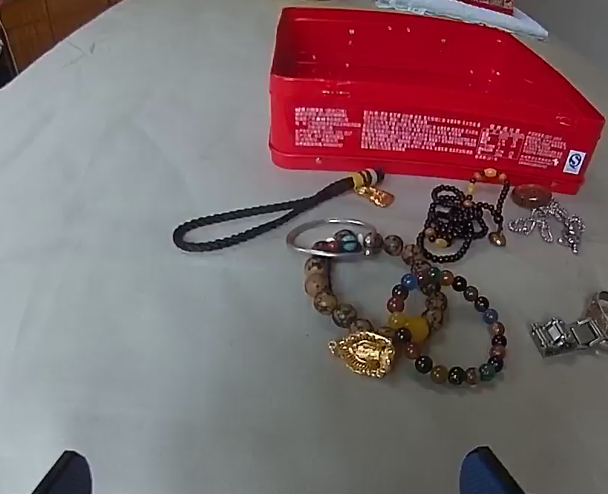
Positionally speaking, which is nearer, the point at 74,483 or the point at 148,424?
the point at 74,483

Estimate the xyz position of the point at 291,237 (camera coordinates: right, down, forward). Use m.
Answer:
(-0.007, -0.005, 0.257)

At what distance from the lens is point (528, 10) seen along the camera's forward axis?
1.87 metres

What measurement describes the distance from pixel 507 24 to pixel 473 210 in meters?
0.71

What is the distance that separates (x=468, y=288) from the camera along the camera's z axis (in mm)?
224

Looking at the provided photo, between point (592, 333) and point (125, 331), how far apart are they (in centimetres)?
24.4

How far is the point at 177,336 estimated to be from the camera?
20.3 centimetres

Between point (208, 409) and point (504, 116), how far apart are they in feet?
0.85

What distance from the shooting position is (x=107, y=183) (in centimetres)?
30.1

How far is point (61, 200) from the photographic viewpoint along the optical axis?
287 mm

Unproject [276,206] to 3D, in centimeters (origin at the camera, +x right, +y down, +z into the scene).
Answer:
(-1.7, -2.5, 27.7)

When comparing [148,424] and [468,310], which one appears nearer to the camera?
[148,424]

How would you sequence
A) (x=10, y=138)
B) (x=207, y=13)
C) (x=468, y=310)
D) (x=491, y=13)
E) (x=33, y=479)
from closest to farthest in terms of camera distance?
(x=33, y=479) < (x=468, y=310) < (x=10, y=138) < (x=207, y=13) < (x=491, y=13)

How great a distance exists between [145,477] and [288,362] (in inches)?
3.13

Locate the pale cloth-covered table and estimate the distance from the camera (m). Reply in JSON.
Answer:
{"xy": [54, 262], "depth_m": 0.240}

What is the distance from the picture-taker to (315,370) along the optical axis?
0.631 ft

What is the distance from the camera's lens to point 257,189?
29.5cm

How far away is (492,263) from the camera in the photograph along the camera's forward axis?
0.828ft
